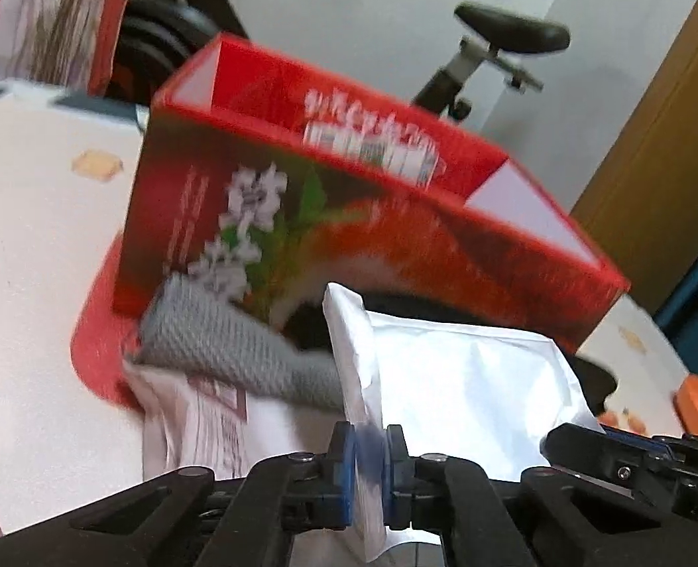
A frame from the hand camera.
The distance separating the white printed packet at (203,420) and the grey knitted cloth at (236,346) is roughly 4cm.
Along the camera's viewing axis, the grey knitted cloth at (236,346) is 22cm out.
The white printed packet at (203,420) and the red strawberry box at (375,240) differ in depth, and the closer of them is the white printed packet.
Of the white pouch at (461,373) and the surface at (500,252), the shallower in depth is the white pouch at (461,373).
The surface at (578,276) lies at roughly 28cm from the camera.
